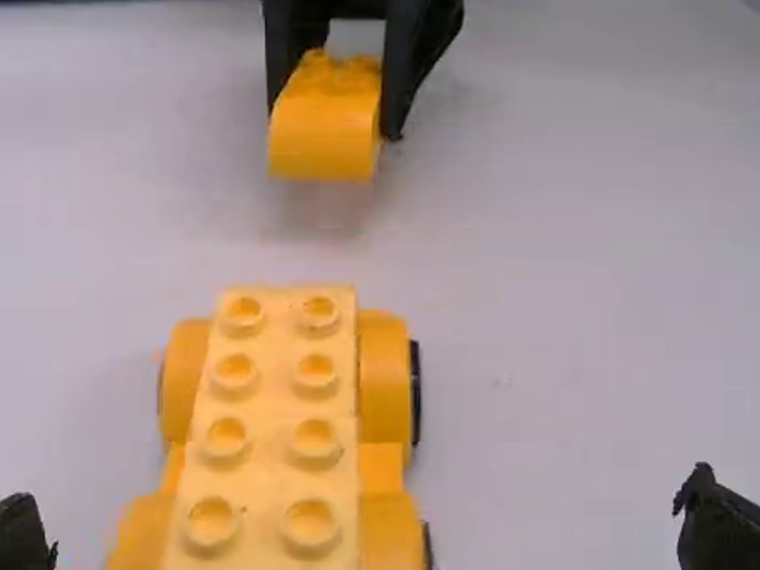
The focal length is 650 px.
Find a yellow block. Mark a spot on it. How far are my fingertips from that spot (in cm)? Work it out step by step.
Where the fingertips would meet: at (362, 524), depth ≈ 9.5 cm
Yellow block: at (324, 139), depth ≈ 19.7 cm
Forward = object depth − fingertip depth = 19.7 − 9.5 = 10.2 cm
Right of the fingertips ≈ -1.1 cm
Down from the fingertips ≈ -7.9 cm
Distance = √(forward² + right² + down²) = √(10.2² + (-1.1)² + (-7.9)²) = 12.9 cm
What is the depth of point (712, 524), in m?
0.086
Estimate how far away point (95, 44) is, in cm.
34.7
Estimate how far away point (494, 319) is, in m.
0.198
